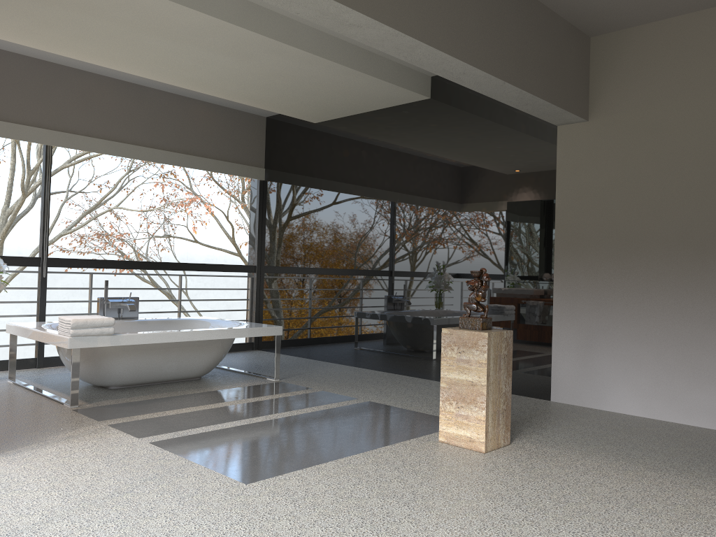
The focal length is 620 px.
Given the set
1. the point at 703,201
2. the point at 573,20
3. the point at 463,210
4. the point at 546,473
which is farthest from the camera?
the point at 463,210

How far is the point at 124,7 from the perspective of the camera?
4.23 meters

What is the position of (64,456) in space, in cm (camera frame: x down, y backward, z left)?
(103, -329, 156)

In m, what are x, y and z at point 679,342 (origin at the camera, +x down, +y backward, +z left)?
(0.58, -4.52, -2.35)

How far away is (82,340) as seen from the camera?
4456mm

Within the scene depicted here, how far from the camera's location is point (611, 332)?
4862mm

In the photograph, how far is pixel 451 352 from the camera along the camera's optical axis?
12.3 feet

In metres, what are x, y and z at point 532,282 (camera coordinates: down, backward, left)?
(0.17, -5.34, -1.50)

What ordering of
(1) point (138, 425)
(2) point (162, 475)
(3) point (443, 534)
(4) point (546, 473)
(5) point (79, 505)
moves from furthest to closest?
(1) point (138, 425) > (4) point (546, 473) > (2) point (162, 475) > (5) point (79, 505) > (3) point (443, 534)

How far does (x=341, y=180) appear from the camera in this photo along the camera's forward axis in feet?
23.0

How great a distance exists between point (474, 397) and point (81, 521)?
214cm

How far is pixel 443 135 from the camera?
19.8 feet

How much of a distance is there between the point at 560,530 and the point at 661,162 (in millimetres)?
3170

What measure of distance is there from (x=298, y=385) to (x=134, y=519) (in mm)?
3080

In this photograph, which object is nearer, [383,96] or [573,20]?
[573,20]

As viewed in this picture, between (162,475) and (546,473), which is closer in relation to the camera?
(162,475)

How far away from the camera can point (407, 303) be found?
628 cm

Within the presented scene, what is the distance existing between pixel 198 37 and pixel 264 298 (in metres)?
3.83

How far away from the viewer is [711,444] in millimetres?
3940

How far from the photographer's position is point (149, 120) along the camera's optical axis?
6.84 metres

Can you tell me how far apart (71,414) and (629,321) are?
4.11 m

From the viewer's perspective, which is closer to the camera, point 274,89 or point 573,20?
point 573,20

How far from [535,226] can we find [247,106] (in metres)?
3.92
